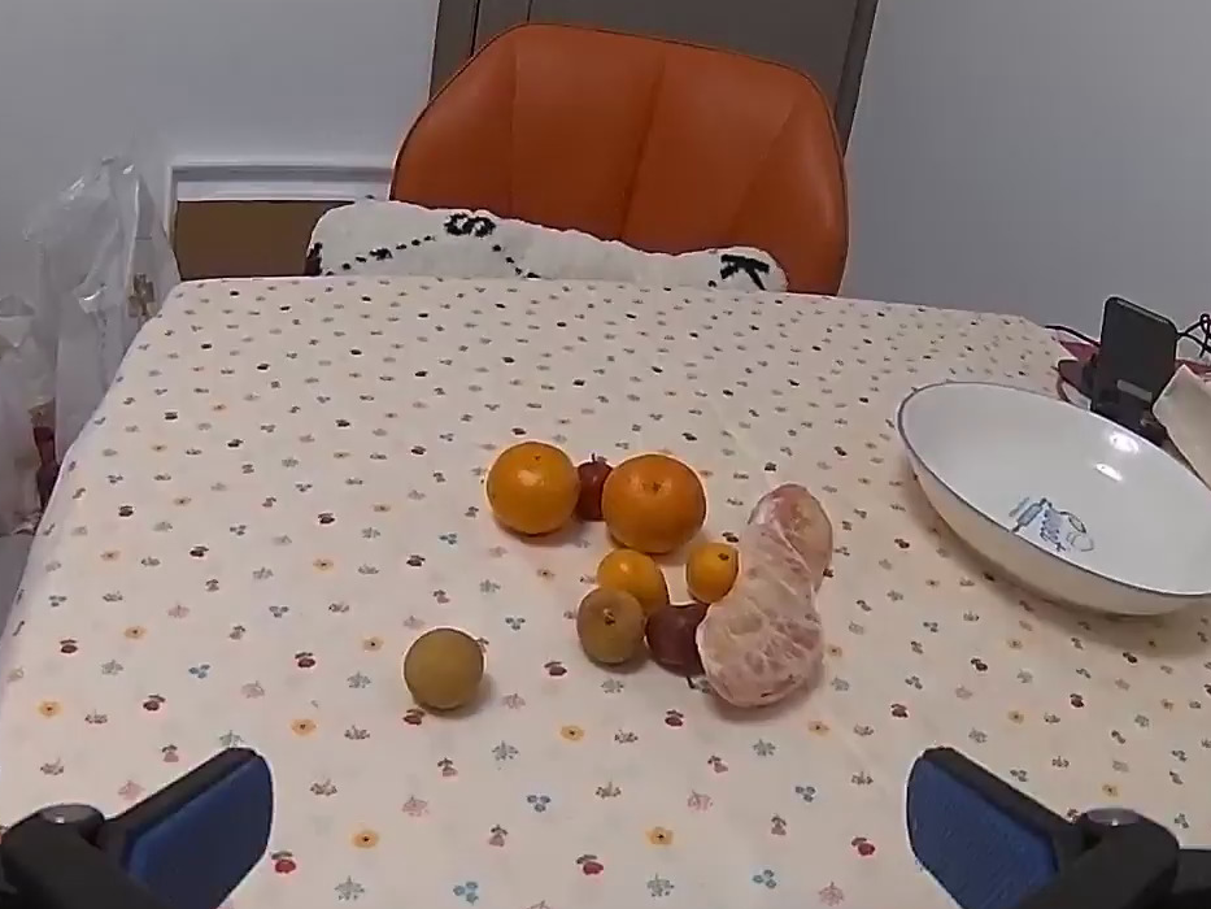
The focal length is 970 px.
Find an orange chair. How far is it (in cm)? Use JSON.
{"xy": [624, 147], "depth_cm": 98.9}
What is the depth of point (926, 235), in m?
1.697
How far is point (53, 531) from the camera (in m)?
0.366
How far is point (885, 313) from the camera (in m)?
0.744
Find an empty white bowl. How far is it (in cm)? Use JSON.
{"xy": [1071, 495], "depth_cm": 50.9}
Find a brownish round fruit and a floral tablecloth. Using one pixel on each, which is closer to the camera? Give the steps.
Brownish round fruit: at (610, 625), depth ~ 34.0 cm
Floral tablecloth: at (371, 438), depth ~ 46.2 cm
Compare the depths: 34.0 < 46.2
Closer to the camera: brownish round fruit
